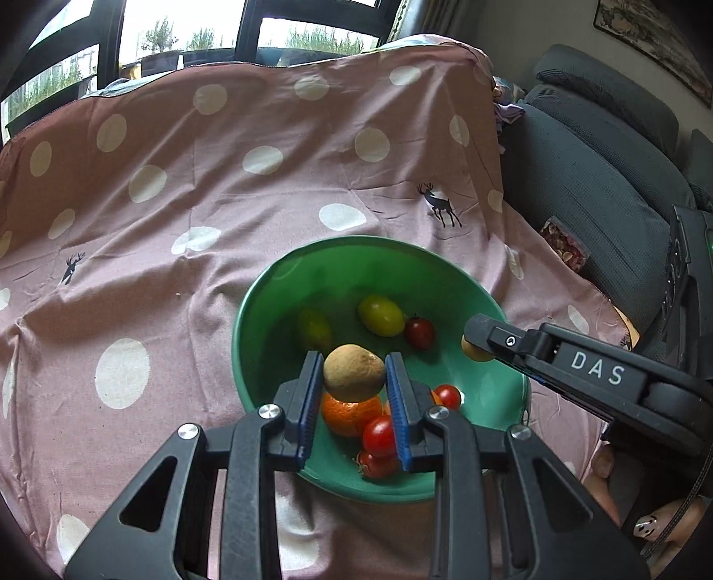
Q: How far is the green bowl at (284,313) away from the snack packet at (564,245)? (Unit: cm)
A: 53.6 cm.
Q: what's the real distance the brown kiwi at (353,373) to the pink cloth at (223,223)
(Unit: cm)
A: 29.1 cm.
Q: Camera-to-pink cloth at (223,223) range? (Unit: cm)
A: 31.2 cm.
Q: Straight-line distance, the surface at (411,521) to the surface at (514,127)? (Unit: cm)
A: 83.0 cm.
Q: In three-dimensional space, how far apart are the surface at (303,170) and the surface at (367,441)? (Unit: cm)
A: 40.5 cm.
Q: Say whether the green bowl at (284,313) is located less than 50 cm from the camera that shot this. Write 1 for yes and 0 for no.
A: 1
